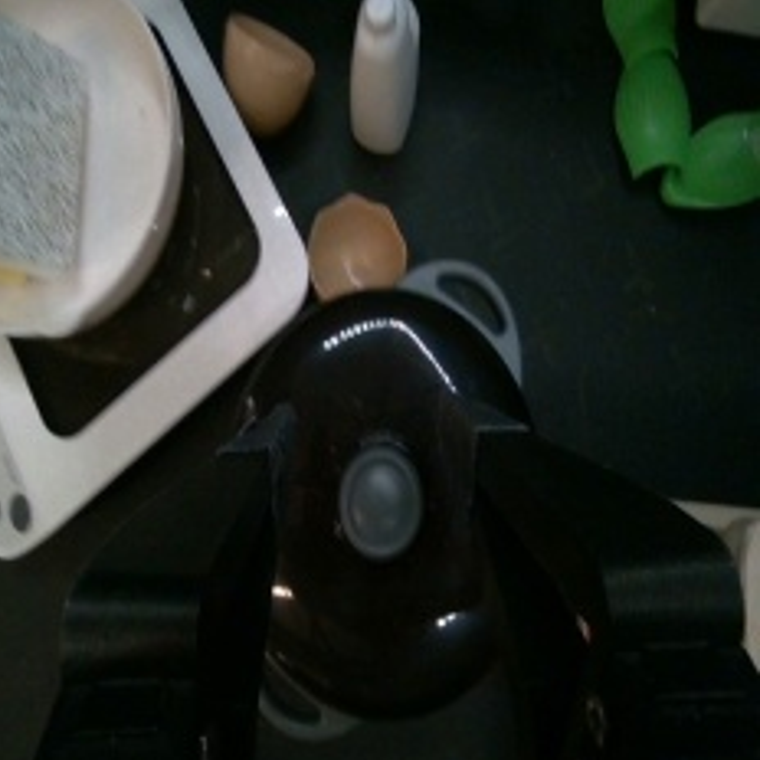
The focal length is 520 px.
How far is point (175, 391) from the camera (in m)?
0.229
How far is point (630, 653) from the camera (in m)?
0.071
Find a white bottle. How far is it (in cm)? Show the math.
Location: (391, 50)
Edges: (352, 54), (417, 54)
Size in pixels = 417 - 352 = 65 px
Actual size ≈ 2.9 cm
Depth = focal length × actual size / size in pixels = 520 × 2.9 / 65 = 23.2 cm
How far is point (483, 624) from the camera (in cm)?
14.2
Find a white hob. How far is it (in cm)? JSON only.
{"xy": [126, 332], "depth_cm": 23.8}
